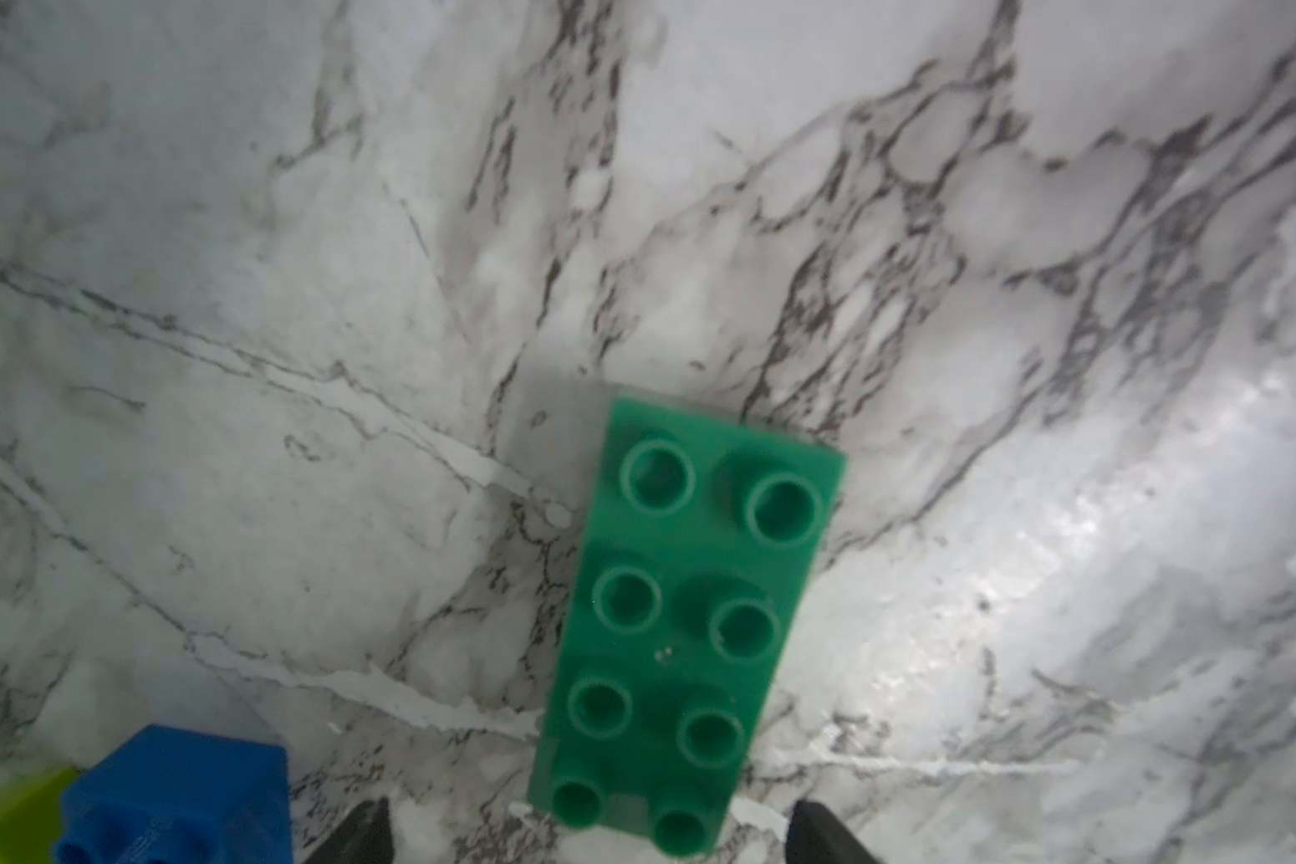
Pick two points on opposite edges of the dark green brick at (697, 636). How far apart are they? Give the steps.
True size ≈ 2.9 cm
Endpoints: (570, 605), (779, 657)
Size in the image = √((779 - 570)² + (657 - 605)²) = 215 px
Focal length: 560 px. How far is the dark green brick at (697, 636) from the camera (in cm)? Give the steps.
Depth = focal length · true size / size in the image = 560 · 2.9 / 215 = 7.6 cm
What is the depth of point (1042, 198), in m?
0.076
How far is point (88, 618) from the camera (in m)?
0.108
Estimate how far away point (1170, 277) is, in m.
0.077
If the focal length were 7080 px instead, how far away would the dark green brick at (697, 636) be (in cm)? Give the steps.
Depth = focal length · true size / size in the image = 7080 · 2.9 / 215 = 95.5 cm
